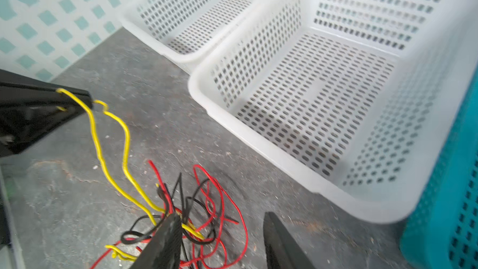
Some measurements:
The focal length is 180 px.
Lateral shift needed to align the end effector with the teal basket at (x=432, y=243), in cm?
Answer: right 15.5 centimetres
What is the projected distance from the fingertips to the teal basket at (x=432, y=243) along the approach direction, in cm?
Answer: approximately 2.2 centimetres
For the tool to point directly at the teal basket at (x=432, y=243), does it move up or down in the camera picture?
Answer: down
